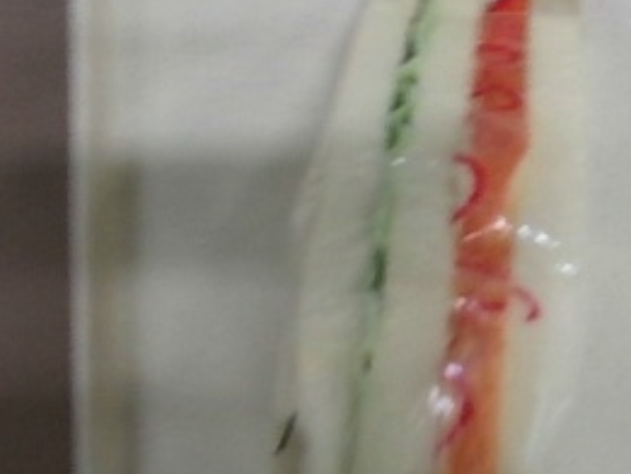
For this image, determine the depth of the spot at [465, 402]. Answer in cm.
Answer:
14.4 cm.
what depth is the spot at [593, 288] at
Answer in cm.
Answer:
22.9 cm.
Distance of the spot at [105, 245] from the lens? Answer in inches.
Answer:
9.5 in.
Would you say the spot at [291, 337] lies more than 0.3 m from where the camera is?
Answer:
No.
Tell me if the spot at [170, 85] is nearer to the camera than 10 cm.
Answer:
No.
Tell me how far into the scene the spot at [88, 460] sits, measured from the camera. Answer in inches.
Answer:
9.8 in.
